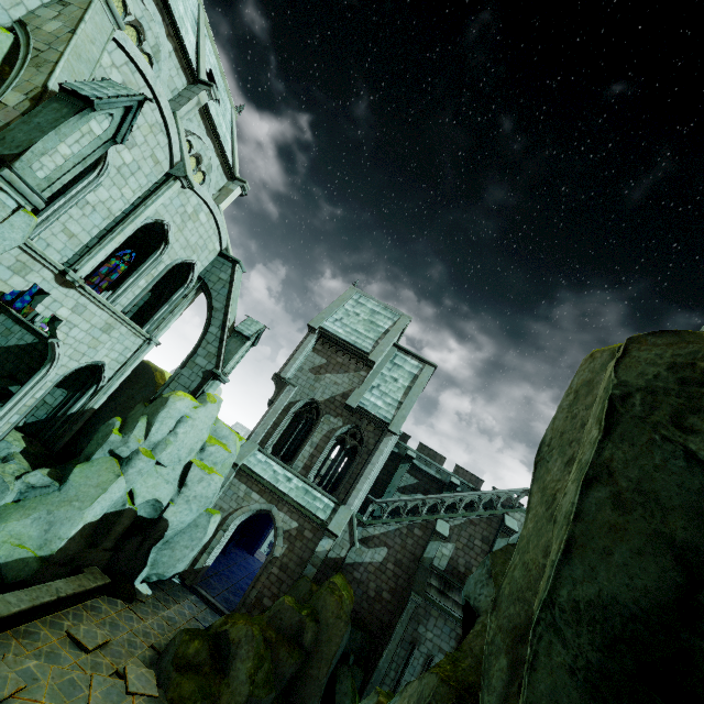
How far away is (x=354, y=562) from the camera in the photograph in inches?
779

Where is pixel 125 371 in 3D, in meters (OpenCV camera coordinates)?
(-11.64, 0.99, 18.12)

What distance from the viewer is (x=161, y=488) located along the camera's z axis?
615 inches

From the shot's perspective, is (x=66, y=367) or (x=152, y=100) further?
(x=66, y=367)

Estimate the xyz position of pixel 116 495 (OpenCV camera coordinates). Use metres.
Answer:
(-9.44, 5.74, 14.09)

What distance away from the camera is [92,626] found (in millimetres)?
11953

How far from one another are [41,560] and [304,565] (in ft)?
36.7

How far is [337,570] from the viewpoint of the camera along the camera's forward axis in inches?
750

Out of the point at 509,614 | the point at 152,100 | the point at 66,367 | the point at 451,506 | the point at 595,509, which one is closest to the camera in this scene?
the point at 595,509

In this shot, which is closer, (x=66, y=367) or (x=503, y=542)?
(x=66, y=367)

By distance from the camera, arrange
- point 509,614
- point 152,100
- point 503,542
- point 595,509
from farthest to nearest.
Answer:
1. point 503,542
2. point 152,100
3. point 509,614
4. point 595,509

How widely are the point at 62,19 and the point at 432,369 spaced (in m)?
23.5

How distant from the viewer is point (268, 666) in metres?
13.2

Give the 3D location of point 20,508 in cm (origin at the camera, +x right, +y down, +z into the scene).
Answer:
(-1213, 573, 1288)

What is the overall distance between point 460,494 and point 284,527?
1032cm

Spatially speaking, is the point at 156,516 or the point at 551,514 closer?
the point at 551,514

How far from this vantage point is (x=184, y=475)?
53.6 feet

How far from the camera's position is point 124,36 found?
11.6 meters

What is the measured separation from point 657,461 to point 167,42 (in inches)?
893

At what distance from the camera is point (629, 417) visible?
3.34m

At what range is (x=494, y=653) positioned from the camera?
4.22m

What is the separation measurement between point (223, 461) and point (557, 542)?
17609 mm

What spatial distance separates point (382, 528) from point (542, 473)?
17300 millimetres
